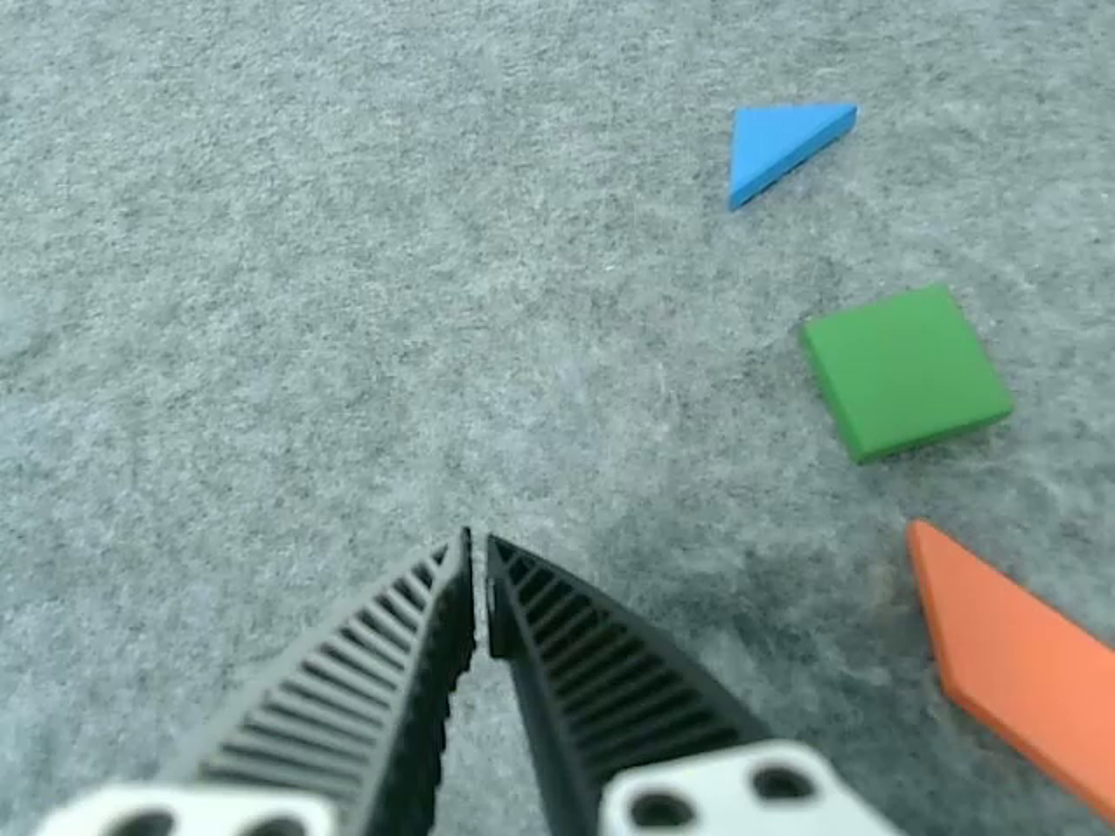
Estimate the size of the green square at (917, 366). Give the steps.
True size ≈ 3.7 cm
Edges: (824, 395), (982, 347)
Size in pixels = √((982 − 824)² + (395 − 347)²) = 165 px
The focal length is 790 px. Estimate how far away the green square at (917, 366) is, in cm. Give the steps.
Distance from the camera = focal length × true size ÷ size in pixels = 790 × 3.7 ÷ 165 = 17.7 cm
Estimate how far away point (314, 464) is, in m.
0.212
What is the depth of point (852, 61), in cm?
25.1
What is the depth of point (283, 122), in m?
0.288
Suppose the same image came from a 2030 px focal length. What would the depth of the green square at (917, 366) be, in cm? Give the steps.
Distance from the camera = focal length × true size ÷ size in pixels = 2030 × 3.7 ÷ 165 = 45.5 cm
